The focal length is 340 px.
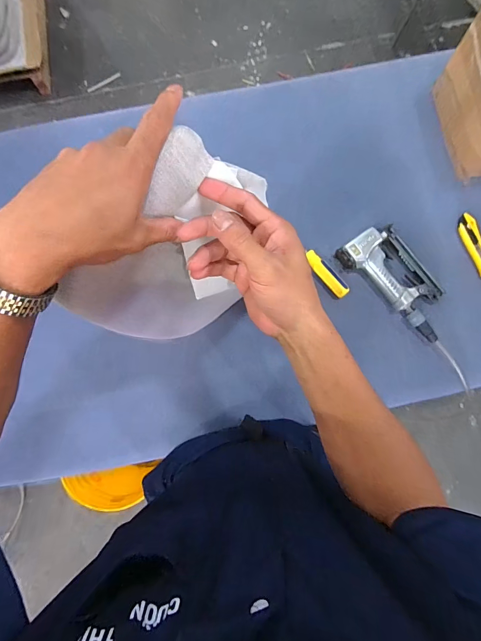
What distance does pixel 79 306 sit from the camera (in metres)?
0.331

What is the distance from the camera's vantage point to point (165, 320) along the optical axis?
17.44 inches

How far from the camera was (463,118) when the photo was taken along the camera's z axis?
0.666m

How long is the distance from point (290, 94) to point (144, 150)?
2.390ft

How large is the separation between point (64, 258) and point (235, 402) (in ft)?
1.655

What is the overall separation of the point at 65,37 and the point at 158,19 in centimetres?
48.2

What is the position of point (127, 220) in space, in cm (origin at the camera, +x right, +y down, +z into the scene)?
(-7.9, -7.1, 24.1)

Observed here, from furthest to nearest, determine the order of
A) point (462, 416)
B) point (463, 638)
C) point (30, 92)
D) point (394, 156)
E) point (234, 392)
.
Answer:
point (30, 92)
point (462, 416)
point (394, 156)
point (234, 392)
point (463, 638)

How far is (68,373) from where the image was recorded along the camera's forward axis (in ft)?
2.304

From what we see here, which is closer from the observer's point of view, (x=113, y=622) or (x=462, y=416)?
(x=113, y=622)

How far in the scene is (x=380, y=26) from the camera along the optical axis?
170.4 centimetres

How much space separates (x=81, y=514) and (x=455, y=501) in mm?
1393

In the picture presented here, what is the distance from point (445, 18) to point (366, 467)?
7.479 ft

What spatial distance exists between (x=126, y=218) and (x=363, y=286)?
568 millimetres

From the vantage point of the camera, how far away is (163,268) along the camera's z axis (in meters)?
0.342

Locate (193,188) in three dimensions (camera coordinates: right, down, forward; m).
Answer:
(-0.040, -0.112, 0.288)

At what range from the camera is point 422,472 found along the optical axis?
12.36 inches

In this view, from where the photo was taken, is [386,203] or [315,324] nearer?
[315,324]

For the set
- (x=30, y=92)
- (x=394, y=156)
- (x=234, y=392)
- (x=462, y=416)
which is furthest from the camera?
(x=30, y=92)

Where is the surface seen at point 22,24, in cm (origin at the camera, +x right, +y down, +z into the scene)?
(-101.9, -138.4, 157.3)

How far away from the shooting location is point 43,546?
1.270 m

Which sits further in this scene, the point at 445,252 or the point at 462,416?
the point at 462,416

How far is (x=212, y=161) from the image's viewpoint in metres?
0.288
